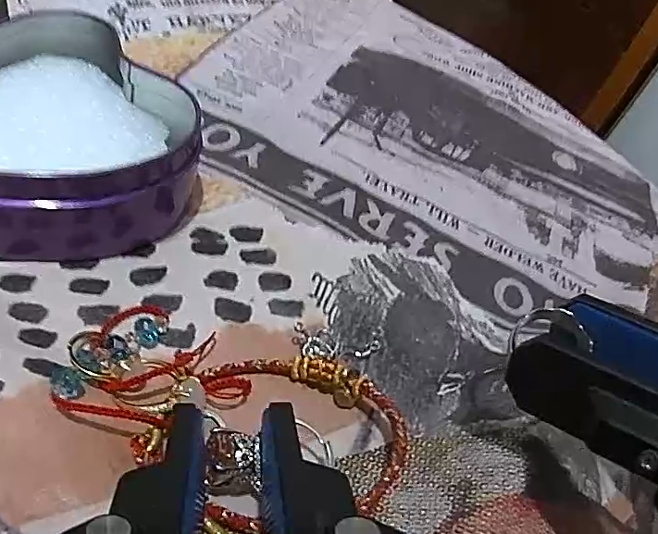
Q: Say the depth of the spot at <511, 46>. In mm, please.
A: 1833 millimetres.
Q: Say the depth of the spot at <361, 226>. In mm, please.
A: 198 millimetres.
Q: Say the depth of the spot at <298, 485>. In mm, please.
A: 92 millimetres.
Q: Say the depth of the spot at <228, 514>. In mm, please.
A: 118 millimetres.
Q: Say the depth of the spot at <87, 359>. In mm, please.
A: 138 millimetres.
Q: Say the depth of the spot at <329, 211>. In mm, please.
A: 198 millimetres.
